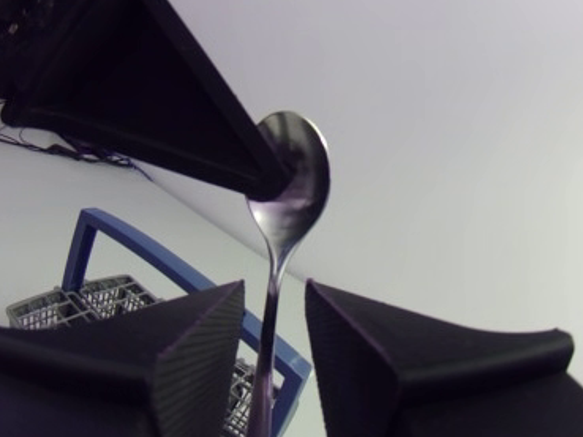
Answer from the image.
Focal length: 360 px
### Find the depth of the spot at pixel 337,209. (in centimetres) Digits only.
77

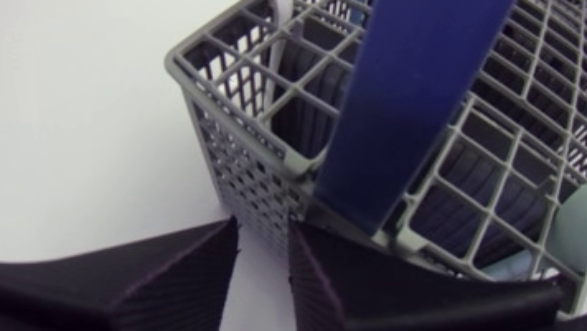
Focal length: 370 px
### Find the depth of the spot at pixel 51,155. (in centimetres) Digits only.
22

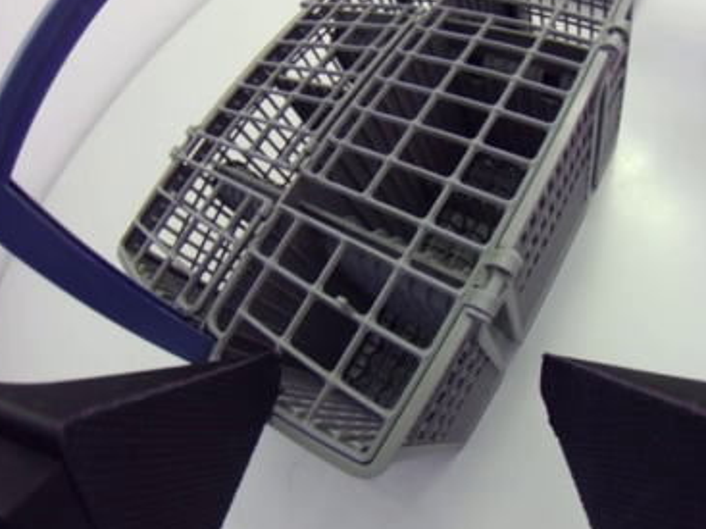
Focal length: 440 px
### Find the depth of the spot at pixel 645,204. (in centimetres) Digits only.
20

